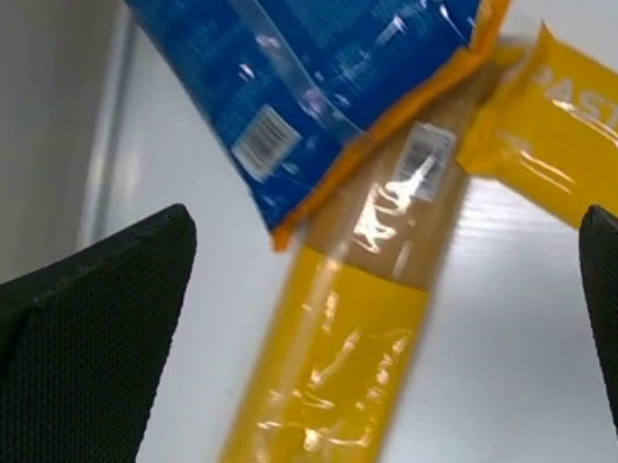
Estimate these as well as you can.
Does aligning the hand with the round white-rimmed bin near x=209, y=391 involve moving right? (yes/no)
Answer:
I don't see a round white-rimmed bin.
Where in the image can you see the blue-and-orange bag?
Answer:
x=284, y=5
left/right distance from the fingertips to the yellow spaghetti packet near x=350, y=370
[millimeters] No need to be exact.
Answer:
Looks like 25 mm left.
